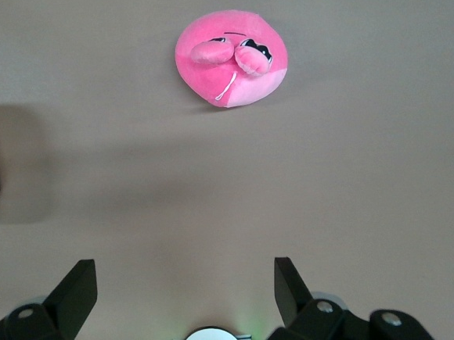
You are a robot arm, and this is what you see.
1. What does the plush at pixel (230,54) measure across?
166 mm
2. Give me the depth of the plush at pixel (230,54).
409 mm
